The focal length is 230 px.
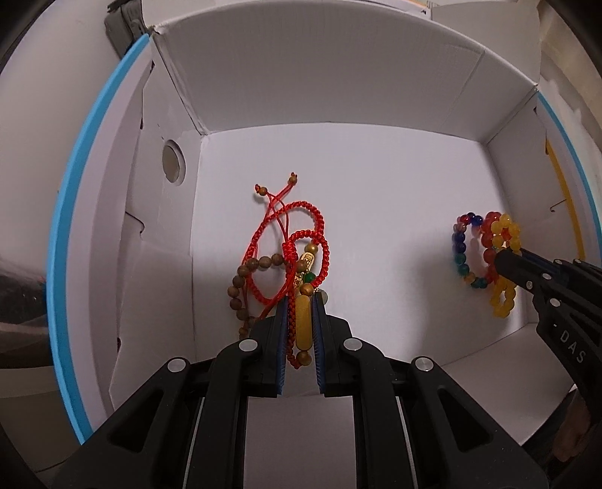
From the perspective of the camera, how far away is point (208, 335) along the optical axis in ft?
0.487

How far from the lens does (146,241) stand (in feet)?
0.341

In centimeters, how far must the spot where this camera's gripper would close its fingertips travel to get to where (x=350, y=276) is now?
4.8

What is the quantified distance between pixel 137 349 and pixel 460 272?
0.226 metres

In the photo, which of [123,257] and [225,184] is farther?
[225,184]

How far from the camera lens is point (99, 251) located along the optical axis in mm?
65

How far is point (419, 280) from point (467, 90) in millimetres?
178

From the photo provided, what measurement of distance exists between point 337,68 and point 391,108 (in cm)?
6.7

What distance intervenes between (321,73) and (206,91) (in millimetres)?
86

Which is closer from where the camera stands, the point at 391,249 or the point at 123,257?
the point at 123,257

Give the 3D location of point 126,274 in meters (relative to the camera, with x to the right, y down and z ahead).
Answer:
(-0.078, 0.013, 0.083)

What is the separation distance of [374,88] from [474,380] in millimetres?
271

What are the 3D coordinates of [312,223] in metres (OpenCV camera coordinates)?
(0.009, -0.017, 0.165)

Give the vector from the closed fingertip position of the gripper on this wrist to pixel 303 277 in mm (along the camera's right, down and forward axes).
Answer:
(3, -16, 13)

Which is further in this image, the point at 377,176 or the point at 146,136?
the point at 377,176

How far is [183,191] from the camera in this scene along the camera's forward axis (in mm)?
151

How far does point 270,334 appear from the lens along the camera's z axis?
0.272 ft

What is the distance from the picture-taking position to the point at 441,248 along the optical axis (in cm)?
16.5

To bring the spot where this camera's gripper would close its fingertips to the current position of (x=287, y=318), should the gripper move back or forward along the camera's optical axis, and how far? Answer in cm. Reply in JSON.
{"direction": "back", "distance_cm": 2.9}

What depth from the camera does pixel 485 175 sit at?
18.6cm

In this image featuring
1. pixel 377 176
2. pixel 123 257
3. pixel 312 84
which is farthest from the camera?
pixel 377 176

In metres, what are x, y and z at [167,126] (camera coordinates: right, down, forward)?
(-0.088, -0.081, 0.122)

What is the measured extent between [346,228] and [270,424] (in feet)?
0.522

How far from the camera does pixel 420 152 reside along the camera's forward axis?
18.6 cm

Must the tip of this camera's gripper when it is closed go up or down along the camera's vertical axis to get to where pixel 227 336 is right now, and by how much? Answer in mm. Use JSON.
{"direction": "down", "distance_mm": 28}

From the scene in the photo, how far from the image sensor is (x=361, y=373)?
0.059m

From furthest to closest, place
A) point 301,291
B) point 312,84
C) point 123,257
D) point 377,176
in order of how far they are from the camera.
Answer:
point 377,176, point 312,84, point 301,291, point 123,257
